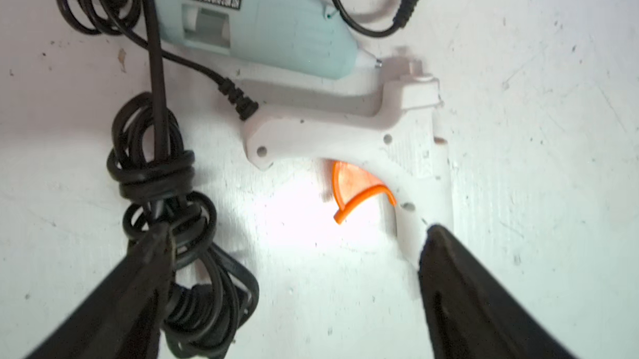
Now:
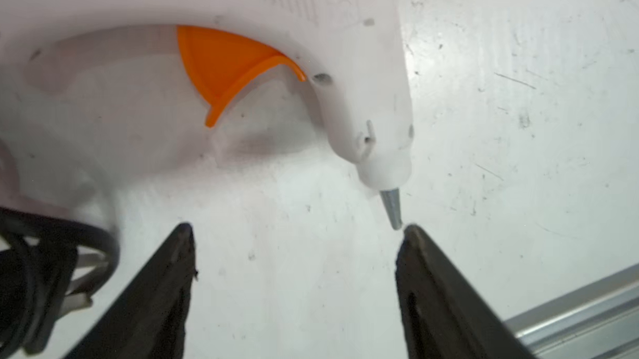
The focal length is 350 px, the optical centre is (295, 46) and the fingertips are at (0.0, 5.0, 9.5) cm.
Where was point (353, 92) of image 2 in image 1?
[424, 218]
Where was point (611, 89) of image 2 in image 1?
[572, 247]
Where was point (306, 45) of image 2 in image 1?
[404, 185]
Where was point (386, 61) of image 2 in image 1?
[444, 202]
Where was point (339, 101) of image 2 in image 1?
[415, 222]
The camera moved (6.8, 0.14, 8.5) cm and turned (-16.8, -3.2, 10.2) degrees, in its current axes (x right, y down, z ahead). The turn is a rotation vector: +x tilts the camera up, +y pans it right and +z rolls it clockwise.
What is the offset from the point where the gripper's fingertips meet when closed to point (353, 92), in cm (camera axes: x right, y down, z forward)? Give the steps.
Match in image 1: (424, 218)
Lens distortion: small
Corrected for the turn = (424, 218) rotated by (16.8, 3.2, -10.2) degrees = (453, 82)
Disparity in x = 453 − 353 = 100 px
Pixels from centre = 453 − 295 = 158 px
Depth = (focal length × move right − pixels from centre × move ahead) / disparity = (350 × 6.8 − 158 × 8.5) / 100 = (2380 − 1343) / 100 = 1037 / 100 = 10.4 cm
Right of the camera = (x − centre x) × depth / focal length = (353 − 295) × 10.4 / 350 = 1.7 cm
Down from the camera = (y − centre y) × depth / focal length = (92 − 46) × 10.4 / 350 = 1.4 cm
From the fingertips = (right, down, depth) − fingertips = (1.7, 1.4, 10.4) − (0.0, 5.0, 9.5) = (1.7, -3.6, 0.9) cm
Is that point where the fingertips would close? no
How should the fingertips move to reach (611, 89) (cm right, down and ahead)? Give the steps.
Match in image 1: (572, 247)
Lens distortion: small
Corrected for the turn = (572, 247) rotated by (16.8, 3.2, -10.2) degrees = (598, 85)
Disparity in x = 598 − 611 = -13 px
Pixels from centre = 598 − 295 = 303 px
Depth = (focal length × move right − pixels from centre × move ahead) / disparity = (350 × 6.8 − 303 × 8.5) / (-13) = (2380 − 2575.5) / (-13) = -195.5 / (-13) = 15.0 cm
Right of the camera = (x − centre x) × depth / focal length = (611 − 295) × 15.0 / 350 = 13.5 cm
Down from the camera = (y − centre y) × depth / focal length = (89 − 46) × 15.0 / 350 = 1.8 cm
From the fingertips = (right, down, depth) − fingertips = (13.5, 1.8, 15.0) − (0.0, 5.0, 9.5) = (13.5, -3.2, 5.5) cm
Is that point where the fingertips would close? no
